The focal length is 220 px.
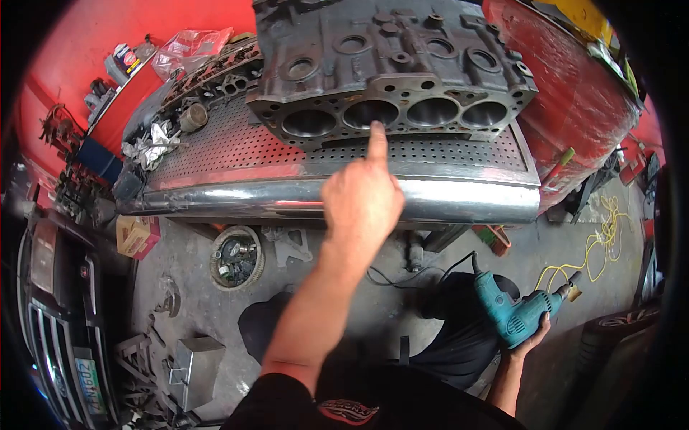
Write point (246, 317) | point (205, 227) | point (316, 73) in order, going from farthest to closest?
1. point (205, 227)
2. point (246, 317)
3. point (316, 73)

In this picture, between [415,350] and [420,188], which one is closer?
[420,188]

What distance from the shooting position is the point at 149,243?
1116 mm

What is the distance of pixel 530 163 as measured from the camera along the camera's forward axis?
0.265 metres

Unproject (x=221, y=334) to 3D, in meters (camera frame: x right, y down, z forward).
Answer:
(-0.563, 0.552, 0.871)

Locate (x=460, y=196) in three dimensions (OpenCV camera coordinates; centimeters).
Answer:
(18.4, -3.9, 29.2)

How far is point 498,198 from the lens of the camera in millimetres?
279

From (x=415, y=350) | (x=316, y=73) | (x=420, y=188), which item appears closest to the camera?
(x=316, y=73)

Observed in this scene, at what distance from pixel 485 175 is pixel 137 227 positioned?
1.678m

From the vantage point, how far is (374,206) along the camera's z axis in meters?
0.221

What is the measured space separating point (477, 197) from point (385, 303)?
2.102 ft

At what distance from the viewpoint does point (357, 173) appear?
0.224 m

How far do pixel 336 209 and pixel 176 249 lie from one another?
1350 millimetres

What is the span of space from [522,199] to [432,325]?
0.645m

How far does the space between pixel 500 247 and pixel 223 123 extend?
3.552 feet

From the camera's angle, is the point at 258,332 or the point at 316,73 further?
the point at 258,332

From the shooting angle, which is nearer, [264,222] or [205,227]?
[264,222]

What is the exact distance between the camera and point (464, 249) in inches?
32.58

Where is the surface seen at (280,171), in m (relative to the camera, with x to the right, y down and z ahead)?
(-0.093, -0.084, 0.349)

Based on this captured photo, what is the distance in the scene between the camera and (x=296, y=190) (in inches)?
13.69

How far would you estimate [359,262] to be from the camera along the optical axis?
0.754 ft

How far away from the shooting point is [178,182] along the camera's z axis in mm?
400

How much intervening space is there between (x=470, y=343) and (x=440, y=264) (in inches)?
19.71
